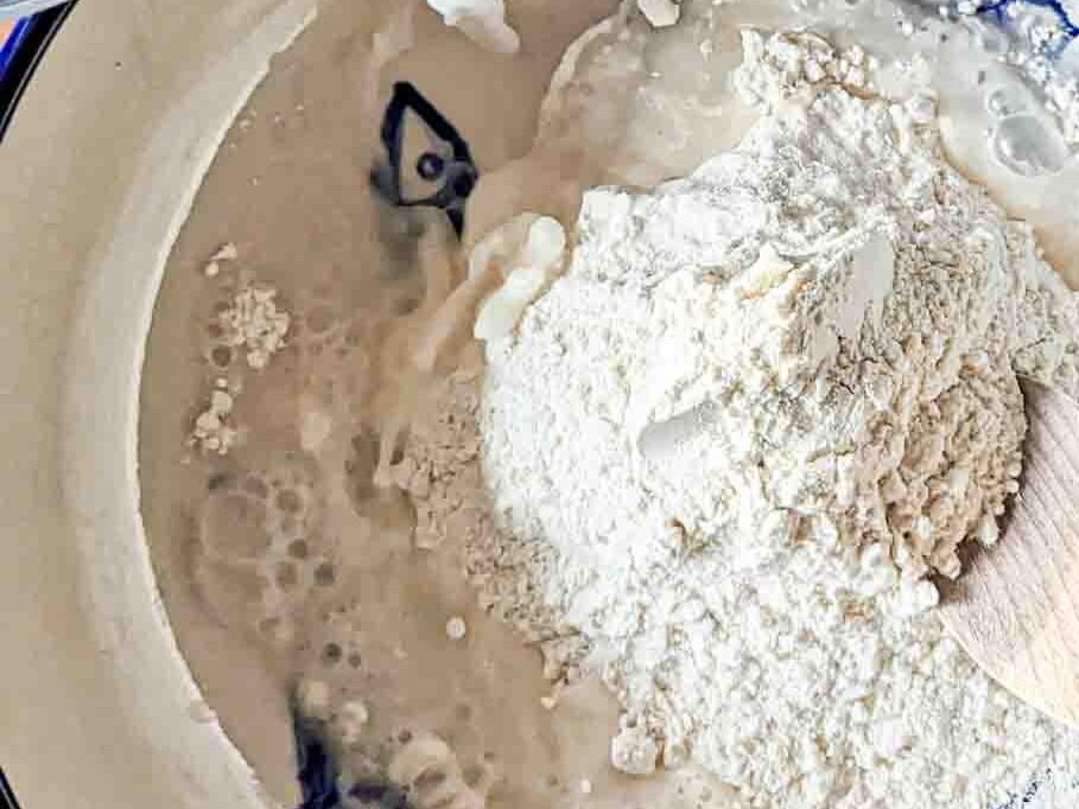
**depth from camera for the yeast water mixture at (664, 433)**
18.6 inches.

**Report the depth value at the milky liquid at (402, 314).**
20.7 inches.

**From this vantage point, how far off is the clump of flour at (774, 492)?**
18.4 inches.

